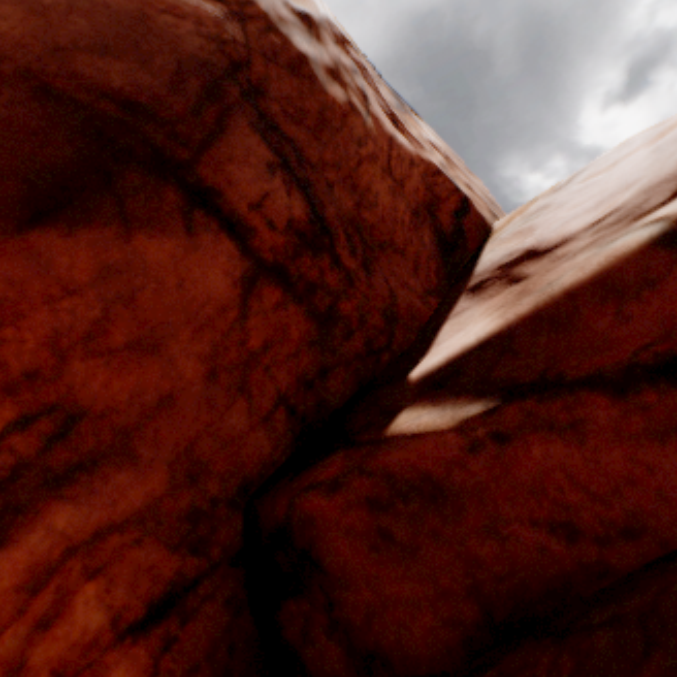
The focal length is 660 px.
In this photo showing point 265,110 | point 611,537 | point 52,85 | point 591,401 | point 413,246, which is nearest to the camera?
point 611,537

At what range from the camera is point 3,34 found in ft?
17.0

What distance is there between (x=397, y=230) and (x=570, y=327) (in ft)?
9.04

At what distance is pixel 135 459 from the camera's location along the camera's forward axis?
5.17m

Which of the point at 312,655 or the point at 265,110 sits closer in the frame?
the point at 312,655

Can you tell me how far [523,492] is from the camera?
4618 millimetres

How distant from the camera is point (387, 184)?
7.64 metres

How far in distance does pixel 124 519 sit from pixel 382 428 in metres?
2.04

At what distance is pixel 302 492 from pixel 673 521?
8.83 feet

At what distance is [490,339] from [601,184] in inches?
125

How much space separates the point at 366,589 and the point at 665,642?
2100 mm

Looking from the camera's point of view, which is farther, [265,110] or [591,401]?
[265,110]

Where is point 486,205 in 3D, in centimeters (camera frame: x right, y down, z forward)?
(215, -192, 922)

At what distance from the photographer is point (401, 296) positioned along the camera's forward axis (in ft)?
23.0

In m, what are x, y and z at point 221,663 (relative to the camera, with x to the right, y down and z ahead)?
(-0.88, 2.56, 5.48)

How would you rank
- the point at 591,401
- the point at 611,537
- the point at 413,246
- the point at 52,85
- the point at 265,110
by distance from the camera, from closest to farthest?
the point at 611,537 < the point at 591,401 < the point at 52,85 < the point at 265,110 < the point at 413,246

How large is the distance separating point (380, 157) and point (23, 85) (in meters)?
3.86

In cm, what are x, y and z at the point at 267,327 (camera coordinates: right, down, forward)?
(-59, -11, 599)

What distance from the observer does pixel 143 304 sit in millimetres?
5155

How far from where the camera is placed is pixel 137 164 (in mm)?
5194

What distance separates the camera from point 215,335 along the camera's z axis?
561cm

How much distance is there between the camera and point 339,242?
6674 mm

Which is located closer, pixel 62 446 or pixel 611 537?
pixel 611 537
